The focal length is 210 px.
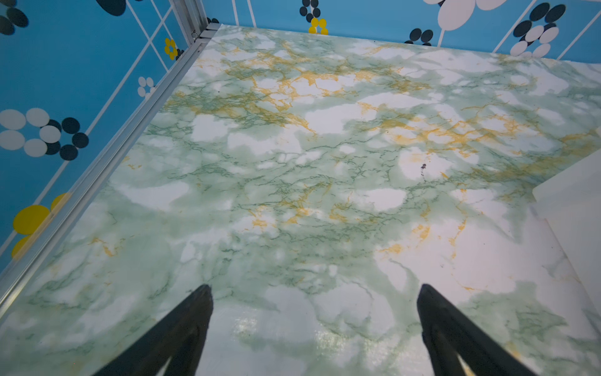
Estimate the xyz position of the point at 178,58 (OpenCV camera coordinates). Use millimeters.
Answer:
(-233, -192, 369)

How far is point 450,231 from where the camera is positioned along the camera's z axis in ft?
0.632

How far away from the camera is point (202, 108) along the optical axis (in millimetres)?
256

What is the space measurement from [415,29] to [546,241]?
1.176ft

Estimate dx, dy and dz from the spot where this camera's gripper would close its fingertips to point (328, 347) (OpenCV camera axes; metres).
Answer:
(0.012, 0.061, 0.052)

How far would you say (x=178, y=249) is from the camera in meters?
0.175

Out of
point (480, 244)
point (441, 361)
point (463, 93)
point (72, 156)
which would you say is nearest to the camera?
point (441, 361)

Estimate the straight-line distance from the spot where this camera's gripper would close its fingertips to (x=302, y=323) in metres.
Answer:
0.077

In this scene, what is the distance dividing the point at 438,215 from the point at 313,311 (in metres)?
0.140

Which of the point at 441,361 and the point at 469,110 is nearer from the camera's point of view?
the point at 441,361

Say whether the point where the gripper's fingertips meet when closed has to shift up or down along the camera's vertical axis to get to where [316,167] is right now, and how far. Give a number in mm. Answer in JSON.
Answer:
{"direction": "up", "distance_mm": 59}

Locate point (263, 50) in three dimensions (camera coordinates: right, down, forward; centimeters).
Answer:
(-7.4, -18.1, 32.6)

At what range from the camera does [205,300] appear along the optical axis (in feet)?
0.304

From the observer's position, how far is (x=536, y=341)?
15.2 centimetres

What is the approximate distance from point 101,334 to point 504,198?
13.99 inches

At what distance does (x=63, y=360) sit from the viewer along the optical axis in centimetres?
13.8

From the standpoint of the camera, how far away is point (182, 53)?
1.231 ft

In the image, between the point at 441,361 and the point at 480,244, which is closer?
the point at 441,361

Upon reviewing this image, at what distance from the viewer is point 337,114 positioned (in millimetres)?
263

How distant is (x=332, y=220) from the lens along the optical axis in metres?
0.194

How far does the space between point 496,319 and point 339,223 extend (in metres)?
0.134

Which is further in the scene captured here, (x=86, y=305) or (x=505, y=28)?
(x=505, y=28)

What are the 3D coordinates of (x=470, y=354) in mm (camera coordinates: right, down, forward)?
(47, 50, 63)

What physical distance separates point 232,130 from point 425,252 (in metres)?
0.227

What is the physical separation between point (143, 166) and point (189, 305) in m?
0.188

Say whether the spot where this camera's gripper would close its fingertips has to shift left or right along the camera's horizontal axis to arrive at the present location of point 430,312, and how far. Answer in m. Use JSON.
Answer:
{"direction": "right", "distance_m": 0.048}

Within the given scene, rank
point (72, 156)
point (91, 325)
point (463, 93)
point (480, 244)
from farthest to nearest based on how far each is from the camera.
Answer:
point (463, 93) → point (72, 156) → point (480, 244) → point (91, 325)
